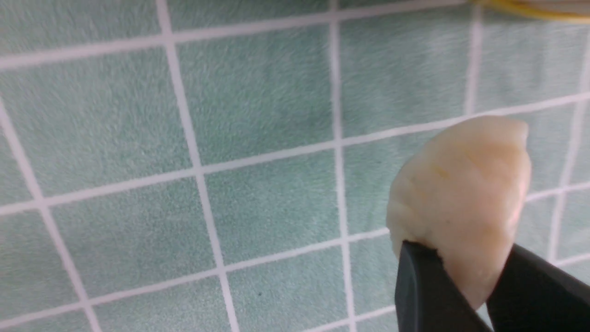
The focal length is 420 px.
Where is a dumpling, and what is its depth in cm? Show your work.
Pixel: (459, 186)
Endpoints: (391, 186), (517, 220)
Span in the image = √((517 − 391)² + (220 − 186)²) = 131 px
True span ≈ 3.5 cm
Depth = focal length × true span / span in the image = 420 × 3.5 / 131 = 11.2 cm
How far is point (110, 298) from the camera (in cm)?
14.9
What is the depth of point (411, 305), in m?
0.10
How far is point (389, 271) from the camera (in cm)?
17.8
